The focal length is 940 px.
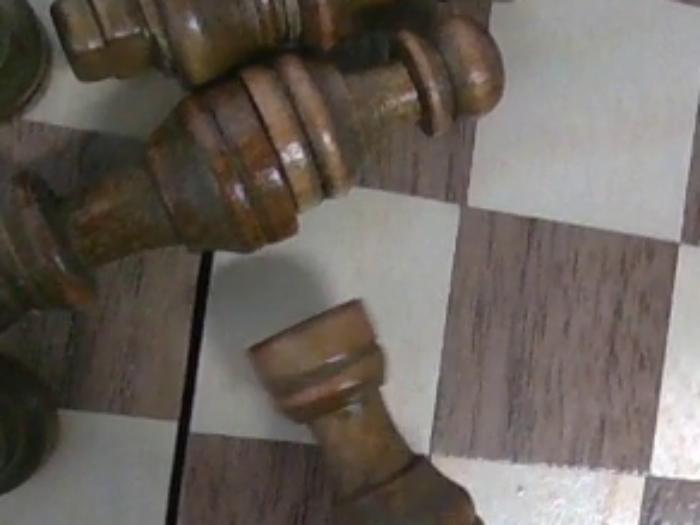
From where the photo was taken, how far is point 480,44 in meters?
0.101

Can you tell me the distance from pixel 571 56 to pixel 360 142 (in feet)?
0.113

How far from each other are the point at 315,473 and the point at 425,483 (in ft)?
0.056

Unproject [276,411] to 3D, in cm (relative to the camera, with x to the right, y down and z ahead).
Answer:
(-0.8, 1.7, 11.0)

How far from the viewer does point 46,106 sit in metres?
0.108

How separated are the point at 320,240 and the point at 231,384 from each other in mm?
19

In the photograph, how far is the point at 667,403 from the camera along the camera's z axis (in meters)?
0.118

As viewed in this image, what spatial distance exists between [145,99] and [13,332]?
0.029 metres

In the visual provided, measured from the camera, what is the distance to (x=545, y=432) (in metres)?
0.115

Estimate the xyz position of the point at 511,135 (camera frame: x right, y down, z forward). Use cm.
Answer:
(2.0, -1.5, 11.6)

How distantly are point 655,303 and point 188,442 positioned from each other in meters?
0.061

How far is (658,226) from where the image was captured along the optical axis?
119 millimetres

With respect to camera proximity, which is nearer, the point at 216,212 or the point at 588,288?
the point at 216,212

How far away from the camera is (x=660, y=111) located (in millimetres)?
120

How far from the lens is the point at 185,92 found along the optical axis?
0.109m

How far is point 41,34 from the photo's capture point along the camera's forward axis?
0.336ft

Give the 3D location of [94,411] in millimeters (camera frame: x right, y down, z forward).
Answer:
(-28, 17, 107)

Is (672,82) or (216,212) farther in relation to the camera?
(672,82)

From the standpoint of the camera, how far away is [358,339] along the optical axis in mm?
98

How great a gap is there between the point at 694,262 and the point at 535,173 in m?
0.025
